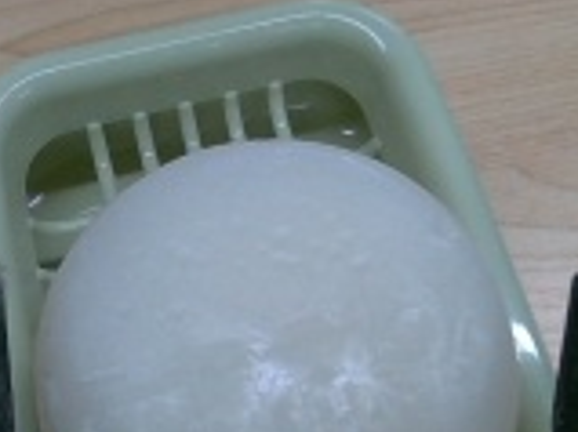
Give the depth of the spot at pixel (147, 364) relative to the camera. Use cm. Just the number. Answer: 9.2
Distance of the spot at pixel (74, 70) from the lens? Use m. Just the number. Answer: 0.140
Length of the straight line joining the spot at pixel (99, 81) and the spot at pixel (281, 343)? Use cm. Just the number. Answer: 7.0
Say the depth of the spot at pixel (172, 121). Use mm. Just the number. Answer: 151
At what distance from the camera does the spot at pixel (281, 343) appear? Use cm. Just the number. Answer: 9.4
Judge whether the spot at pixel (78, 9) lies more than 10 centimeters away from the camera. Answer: yep
